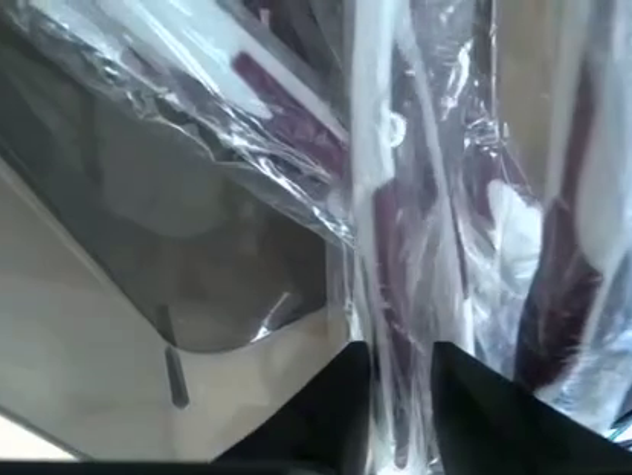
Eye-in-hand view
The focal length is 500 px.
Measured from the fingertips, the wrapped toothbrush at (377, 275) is 1.9 cm away.
